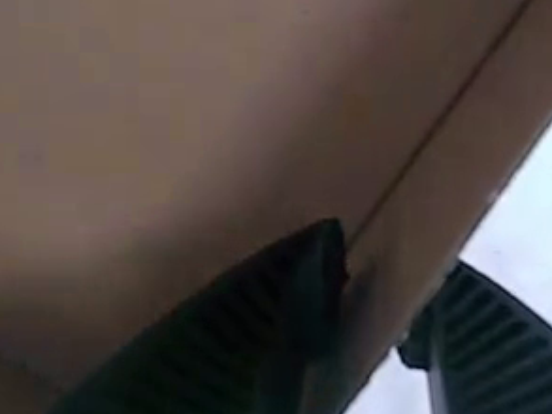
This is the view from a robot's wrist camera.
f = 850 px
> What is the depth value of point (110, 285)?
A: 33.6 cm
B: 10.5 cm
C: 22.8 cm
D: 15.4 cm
D
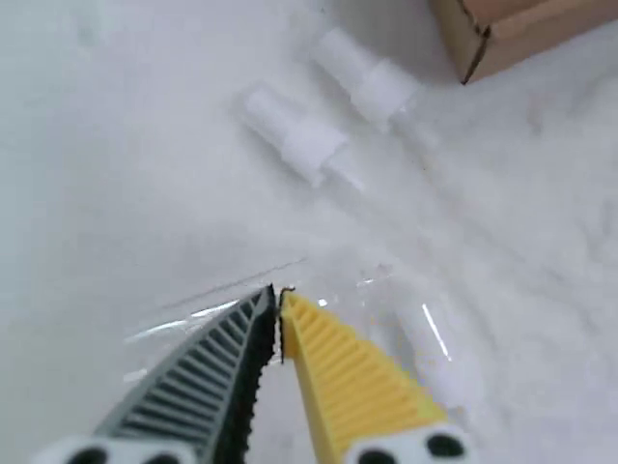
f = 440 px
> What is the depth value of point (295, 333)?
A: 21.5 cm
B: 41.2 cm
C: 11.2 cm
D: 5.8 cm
C
